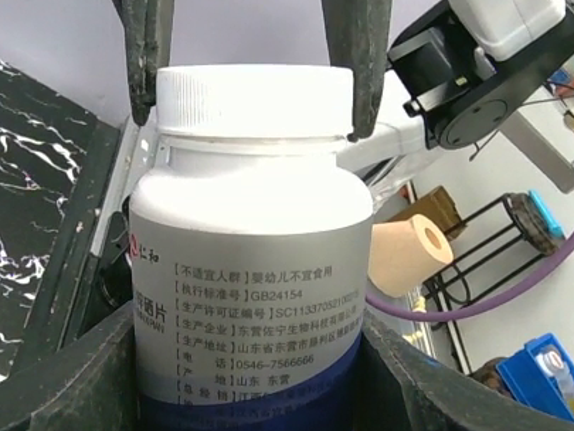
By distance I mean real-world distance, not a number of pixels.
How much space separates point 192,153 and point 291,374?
4.5 cm

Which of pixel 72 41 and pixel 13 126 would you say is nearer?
pixel 13 126

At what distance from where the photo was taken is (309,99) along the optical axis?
0.098 meters

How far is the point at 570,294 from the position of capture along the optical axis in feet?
7.814

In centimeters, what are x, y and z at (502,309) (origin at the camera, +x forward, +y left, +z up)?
(260.8, -99.7, -44.0)

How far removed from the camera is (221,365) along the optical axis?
0.100 m

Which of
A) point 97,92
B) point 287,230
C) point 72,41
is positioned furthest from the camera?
point 97,92

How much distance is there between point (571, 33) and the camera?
0.396 meters

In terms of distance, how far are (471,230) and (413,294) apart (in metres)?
2.009

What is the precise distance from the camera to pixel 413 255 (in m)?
0.874

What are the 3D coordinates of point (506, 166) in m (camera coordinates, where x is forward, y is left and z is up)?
(2.943, -1.129, 0.248)

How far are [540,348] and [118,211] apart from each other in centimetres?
103.3

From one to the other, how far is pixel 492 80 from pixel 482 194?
2.696 meters

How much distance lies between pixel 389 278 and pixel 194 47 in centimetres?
47.0

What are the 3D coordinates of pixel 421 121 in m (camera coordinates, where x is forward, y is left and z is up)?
(0.433, -0.102, 0.071)

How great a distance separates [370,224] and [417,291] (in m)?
0.925

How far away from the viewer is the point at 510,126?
736 mm

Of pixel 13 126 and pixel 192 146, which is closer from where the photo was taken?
pixel 192 146

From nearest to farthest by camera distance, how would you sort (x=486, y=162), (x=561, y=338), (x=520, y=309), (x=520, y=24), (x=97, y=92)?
(x=520, y=24)
(x=97, y=92)
(x=561, y=338)
(x=520, y=309)
(x=486, y=162)

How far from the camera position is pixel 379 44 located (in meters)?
0.111

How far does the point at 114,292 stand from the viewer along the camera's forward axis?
1.701 feet

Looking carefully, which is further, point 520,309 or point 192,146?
point 520,309

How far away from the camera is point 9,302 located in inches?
18.07
